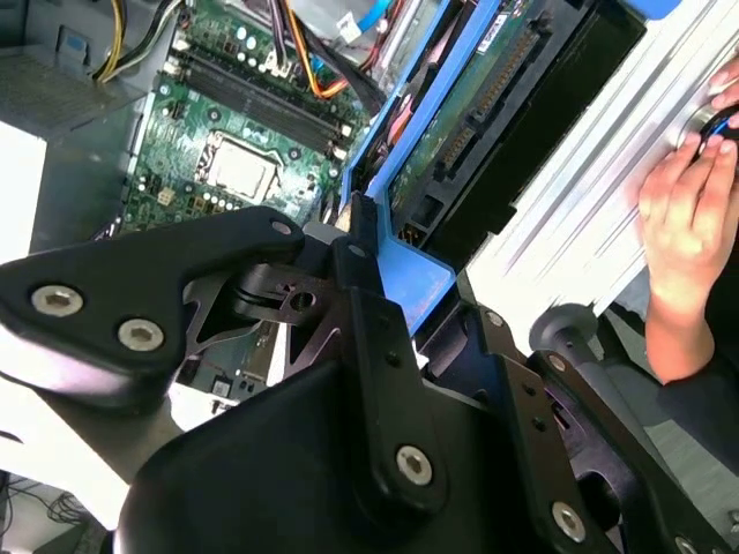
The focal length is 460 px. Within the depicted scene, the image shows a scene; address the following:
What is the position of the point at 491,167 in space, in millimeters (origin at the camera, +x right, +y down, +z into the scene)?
(33, -29, 124)

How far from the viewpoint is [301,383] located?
0.250ft

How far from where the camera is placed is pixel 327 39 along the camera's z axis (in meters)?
0.34

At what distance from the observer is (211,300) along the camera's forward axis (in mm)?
94

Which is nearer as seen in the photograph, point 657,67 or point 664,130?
point 657,67

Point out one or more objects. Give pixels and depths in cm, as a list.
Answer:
- blue carrier [407,262]: 12.9 cm

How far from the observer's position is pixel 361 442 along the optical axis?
6.5 cm

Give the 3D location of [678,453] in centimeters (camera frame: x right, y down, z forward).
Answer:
(138.5, 79.9, 201.8)

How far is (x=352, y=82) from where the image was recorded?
319mm

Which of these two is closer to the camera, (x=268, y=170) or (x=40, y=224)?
(x=40, y=224)

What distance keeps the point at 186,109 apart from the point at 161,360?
380 mm

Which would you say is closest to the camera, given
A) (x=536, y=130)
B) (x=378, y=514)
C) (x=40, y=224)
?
(x=378, y=514)

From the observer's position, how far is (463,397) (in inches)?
3.70

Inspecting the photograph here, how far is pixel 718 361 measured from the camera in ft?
1.83

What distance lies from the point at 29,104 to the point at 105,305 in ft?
0.99

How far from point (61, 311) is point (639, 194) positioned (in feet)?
1.67

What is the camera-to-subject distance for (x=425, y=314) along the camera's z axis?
0.13m
